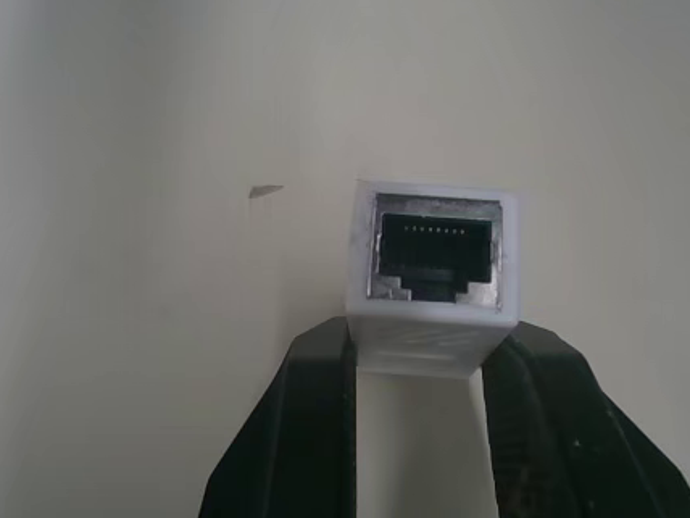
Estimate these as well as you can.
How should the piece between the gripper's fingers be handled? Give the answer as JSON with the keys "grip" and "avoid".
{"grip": "hold it gently by its two opposite outer sides", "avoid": "pushing anything against the metal pins inside the opening"}
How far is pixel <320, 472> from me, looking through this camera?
It's roughly 6.4 cm from the lens.
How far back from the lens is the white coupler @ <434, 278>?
Around 8.3 cm.
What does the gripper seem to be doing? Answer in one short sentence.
It seems to be holding or picking up a small white block with a network-style socket in it.
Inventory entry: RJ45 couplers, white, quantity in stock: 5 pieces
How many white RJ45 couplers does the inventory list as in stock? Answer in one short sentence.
The inventory lists 5 pieces in stock.
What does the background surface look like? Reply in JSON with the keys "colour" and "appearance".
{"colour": "off-white", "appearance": "plain and mostly smooth, with a small dark mark"}
